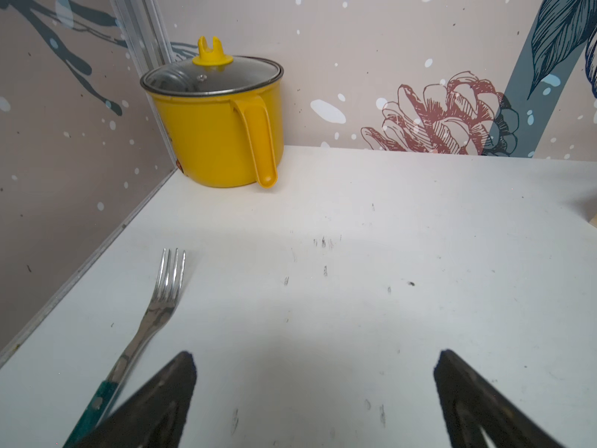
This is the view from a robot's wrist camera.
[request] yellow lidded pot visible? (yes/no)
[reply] Yes.
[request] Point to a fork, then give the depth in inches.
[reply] (163, 294), 9.4 in
